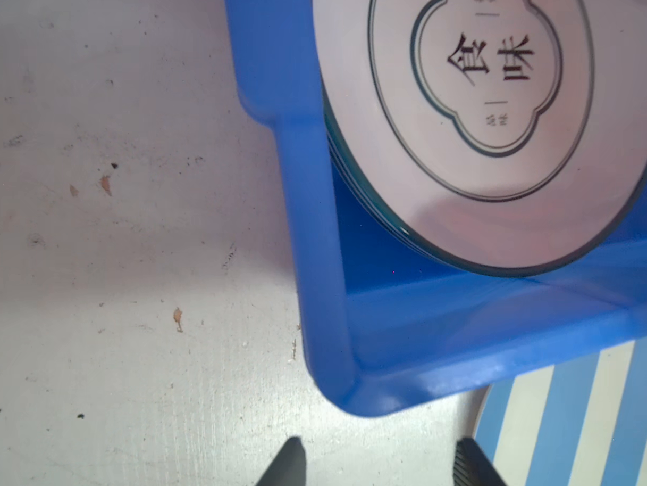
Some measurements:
[request] If I drew a straight line from the spot at (x=232, y=339) to the spot at (x=486, y=119), how long would it be, in inches?
[reply] 6.4 in.
[request] How far off is the spot at (x=306, y=143) from whoever took this picture, in inches?
[reply] 3.6 in.
[request] Please tell me the depth of the spot at (x=232, y=339) as seen from the camera. (in inches)
[reply] 7.3 in.
[request] When you look at this picture and think about how far things are from the camera, which would you say is nearer, the spot at (x=150, y=477) or the spot at (x=403, y=169)?
[reply] The spot at (x=403, y=169).
[request] I want to know how far the spot at (x=368, y=112) is from the camera. (in inches)
[reply] 6.0 in.
[request] Estimate depth: the spot at (x=486, y=119). (in inches)
[reply] 6.7 in.
[request] How far is the spot at (x=22, y=47) from where the picture was taken, in inches?
[reply] 6.7 in.
